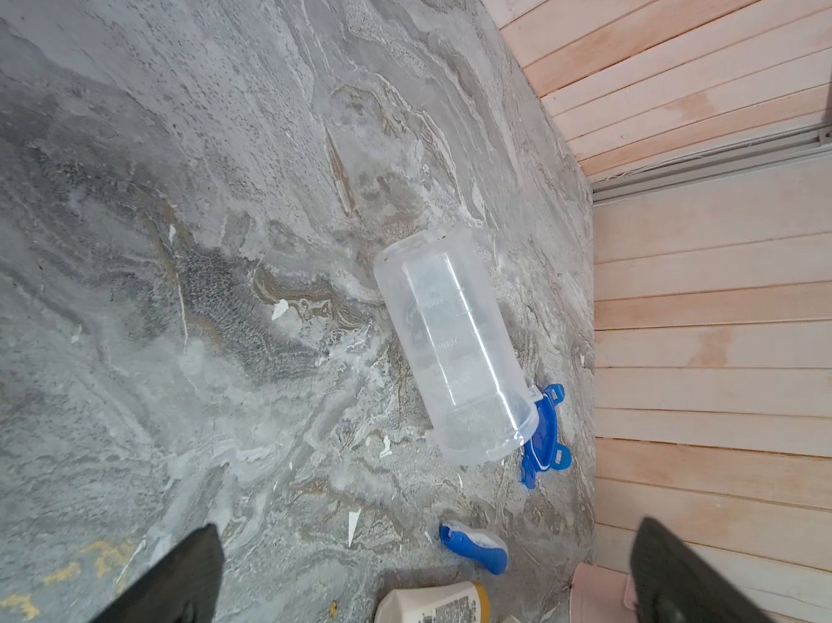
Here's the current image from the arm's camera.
**Question:** gap between jaw tips and the blue clip lid at column 545, row 456?
**Answer:** 0.434m

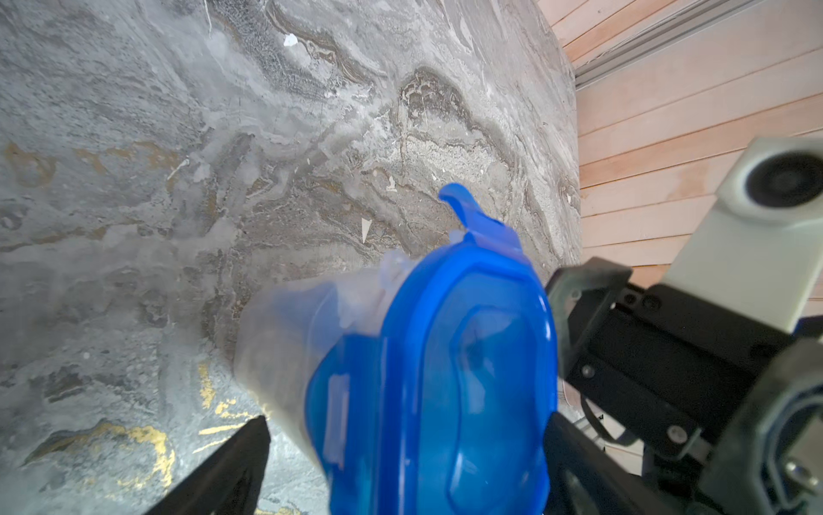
**Question:** gap between jaw tips and the blue lid at column 398, row 453?
**Answer:** 0.029m

